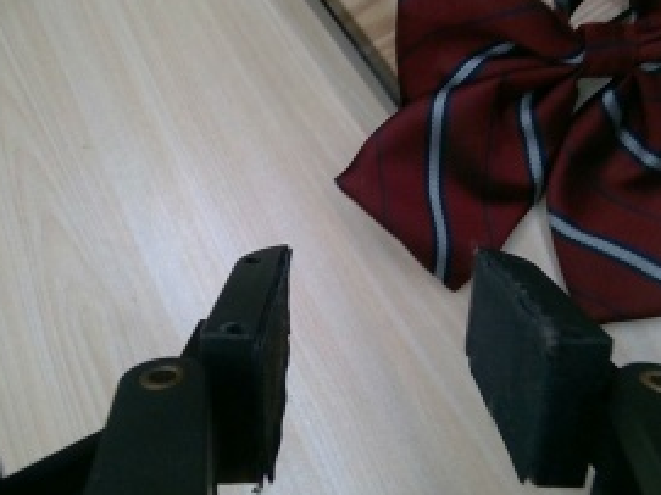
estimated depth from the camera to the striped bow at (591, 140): 18.6 cm
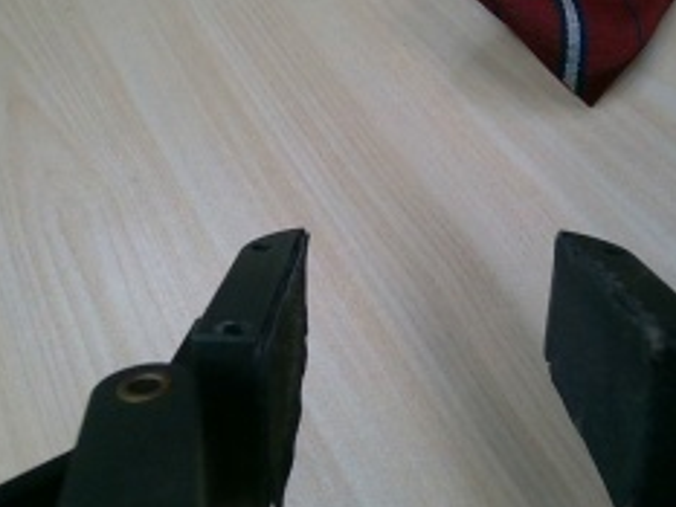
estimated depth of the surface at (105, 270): 18.9 cm
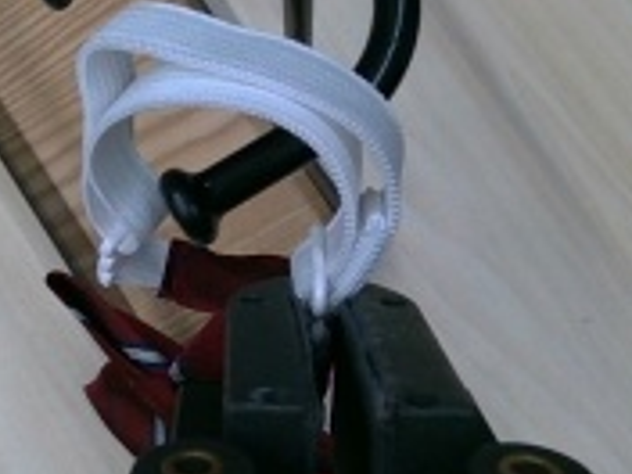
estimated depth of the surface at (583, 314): 32.2 cm
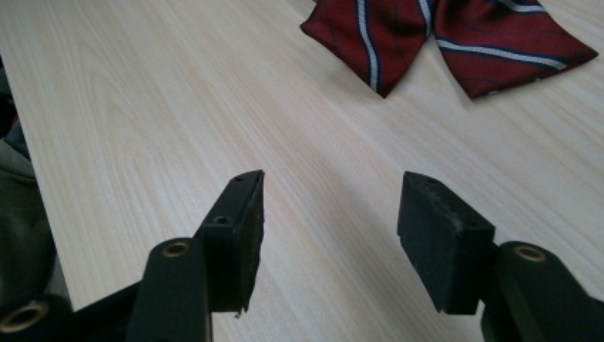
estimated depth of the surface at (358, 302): 14.2 cm
